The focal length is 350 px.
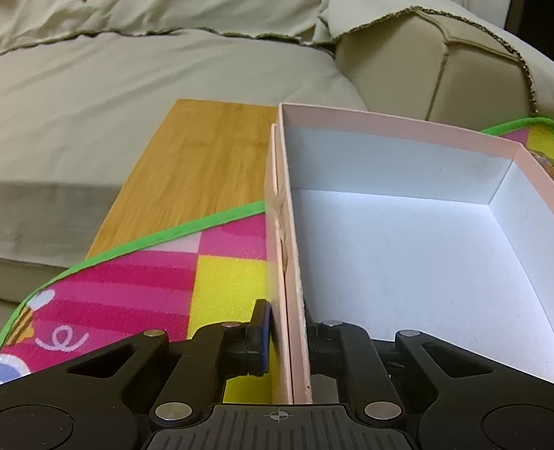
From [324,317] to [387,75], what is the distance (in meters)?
0.420

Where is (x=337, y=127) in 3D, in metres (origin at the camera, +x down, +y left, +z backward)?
(-0.059, -0.036, -0.206)

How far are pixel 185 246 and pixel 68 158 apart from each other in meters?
0.311

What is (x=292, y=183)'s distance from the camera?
0.767 feet

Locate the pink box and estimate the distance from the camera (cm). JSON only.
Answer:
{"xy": [419, 242], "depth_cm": 21.3}

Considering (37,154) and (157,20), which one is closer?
(37,154)

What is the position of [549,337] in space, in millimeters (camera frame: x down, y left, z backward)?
(72, -172, -167)

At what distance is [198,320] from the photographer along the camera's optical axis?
0.547 ft

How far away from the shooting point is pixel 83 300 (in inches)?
6.40

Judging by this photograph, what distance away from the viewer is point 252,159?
11.44 inches

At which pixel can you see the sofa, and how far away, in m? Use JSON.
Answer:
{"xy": [87, 100], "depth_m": 0.473}

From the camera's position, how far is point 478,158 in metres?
0.217

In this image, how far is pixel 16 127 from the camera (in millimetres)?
424

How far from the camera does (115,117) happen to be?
44.9 centimetres

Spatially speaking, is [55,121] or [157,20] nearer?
[55,121]

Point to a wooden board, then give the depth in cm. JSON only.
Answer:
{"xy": [200, 166], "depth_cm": 27.7}

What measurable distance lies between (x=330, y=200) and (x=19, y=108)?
54.4cm

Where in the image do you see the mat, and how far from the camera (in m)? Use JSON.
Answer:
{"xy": [181, 280], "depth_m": 0.183}

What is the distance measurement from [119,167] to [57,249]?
181mm

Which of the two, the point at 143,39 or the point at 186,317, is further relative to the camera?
the point at 143,39

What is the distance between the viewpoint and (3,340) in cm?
13.9
